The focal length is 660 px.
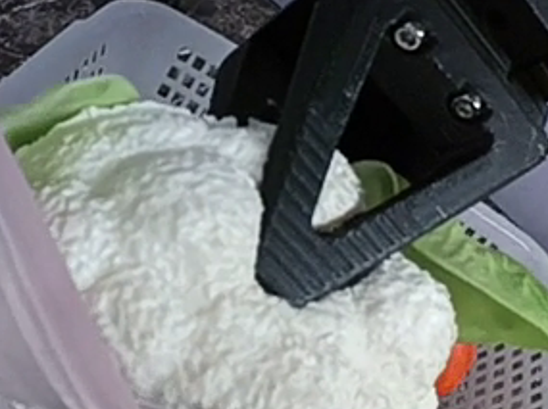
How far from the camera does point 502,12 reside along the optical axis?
0.147 m

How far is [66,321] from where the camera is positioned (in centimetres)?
8.7

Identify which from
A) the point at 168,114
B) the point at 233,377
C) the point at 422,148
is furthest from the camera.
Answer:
the point at 422,148

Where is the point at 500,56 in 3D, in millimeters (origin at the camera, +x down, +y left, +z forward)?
(-33, -54, 147)

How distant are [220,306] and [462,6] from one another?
86mm

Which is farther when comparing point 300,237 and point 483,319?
point 483,319

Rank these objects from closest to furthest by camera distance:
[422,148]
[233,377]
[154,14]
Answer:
[233,377], [422,148], [154,14]

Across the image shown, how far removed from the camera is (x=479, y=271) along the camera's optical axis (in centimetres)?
14.8

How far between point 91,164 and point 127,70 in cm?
28.3

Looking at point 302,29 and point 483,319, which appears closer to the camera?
point 483,319

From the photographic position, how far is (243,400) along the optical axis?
0.109m

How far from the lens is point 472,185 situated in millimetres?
140

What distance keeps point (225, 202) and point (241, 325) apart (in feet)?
0.072

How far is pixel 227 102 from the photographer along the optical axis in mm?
173

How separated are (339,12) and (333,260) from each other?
5.2 cm

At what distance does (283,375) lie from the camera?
0.369 ft

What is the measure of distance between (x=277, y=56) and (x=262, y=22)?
49.2cm

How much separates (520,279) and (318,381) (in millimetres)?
64

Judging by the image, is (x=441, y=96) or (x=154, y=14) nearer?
(x=441, y=96)

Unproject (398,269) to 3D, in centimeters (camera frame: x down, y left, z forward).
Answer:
(1.4, -2.6, 13.7)

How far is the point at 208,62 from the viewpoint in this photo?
1.301ft

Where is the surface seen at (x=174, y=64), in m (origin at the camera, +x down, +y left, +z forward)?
(-0.086, 0.061, 0.395)

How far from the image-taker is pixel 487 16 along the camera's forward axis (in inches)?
5.80
